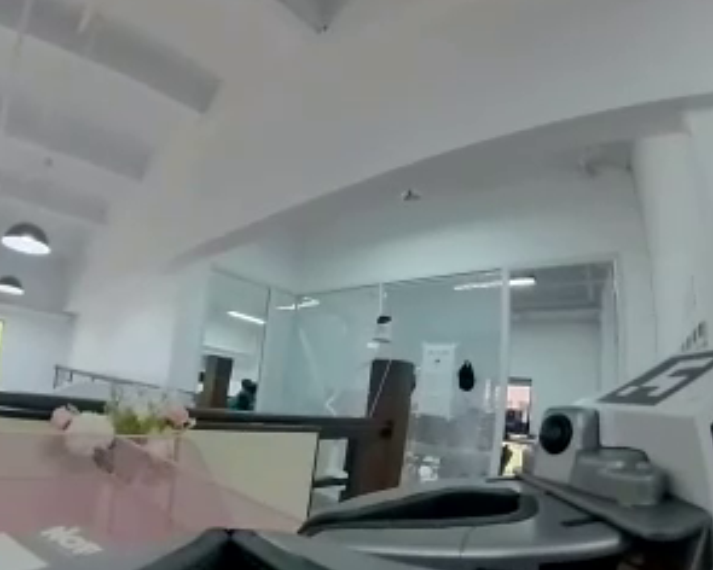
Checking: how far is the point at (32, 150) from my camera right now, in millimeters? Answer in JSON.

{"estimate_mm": 3079}

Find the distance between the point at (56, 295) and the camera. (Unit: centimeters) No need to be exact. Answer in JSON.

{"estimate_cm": 449}

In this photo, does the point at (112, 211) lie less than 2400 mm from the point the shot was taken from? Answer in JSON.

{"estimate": false}

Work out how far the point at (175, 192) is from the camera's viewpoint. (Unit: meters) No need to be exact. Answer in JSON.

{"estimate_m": 3.35}

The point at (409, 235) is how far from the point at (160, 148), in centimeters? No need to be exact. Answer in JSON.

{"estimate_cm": 292}

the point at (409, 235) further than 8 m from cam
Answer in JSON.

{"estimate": false}

